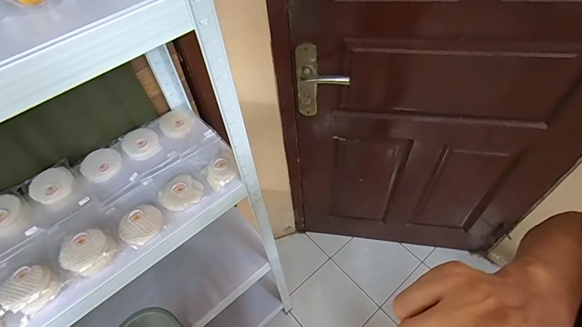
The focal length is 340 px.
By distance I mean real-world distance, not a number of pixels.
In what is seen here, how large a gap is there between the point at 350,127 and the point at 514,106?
1.762 feet

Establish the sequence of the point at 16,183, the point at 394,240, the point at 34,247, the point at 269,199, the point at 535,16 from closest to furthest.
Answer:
the point at 34,247
the point at 16,183
the point at 535,16
the point at 269,199
the point at 394,240

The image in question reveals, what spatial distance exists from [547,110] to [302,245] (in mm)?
1098

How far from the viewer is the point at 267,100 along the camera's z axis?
101.0cm

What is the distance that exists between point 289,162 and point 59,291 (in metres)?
0.826

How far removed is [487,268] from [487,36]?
1.183 m

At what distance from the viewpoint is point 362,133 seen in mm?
1122

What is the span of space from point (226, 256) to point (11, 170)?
0.584m

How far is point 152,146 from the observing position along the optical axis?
0.770m

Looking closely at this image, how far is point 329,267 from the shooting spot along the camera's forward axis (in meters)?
1.595

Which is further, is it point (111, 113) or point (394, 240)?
point (394, 240)

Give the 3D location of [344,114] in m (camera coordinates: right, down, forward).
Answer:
(0.166, -0.153, 1.046)

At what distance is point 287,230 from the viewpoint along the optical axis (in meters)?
1.681

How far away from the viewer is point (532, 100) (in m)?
1.023

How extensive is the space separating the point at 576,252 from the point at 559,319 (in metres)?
0.103

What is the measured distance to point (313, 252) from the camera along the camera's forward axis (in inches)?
63.93

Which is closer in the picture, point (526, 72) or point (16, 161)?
point (16, 161)

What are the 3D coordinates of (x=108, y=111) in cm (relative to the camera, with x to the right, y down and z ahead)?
(-40.6, -11.6, 75.2)

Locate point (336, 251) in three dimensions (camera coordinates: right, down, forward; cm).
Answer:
(21.8, 42.8, 163.2)

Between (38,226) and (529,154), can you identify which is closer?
(38,226)

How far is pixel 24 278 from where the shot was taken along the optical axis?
56.4cm

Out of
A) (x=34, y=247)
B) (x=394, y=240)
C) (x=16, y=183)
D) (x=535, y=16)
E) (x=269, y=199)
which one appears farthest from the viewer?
(x=394, y=240)

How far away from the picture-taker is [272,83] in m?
0.960
